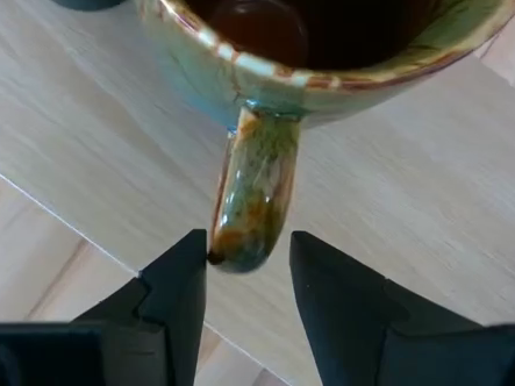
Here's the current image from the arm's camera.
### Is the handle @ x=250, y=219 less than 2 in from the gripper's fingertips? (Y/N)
Y

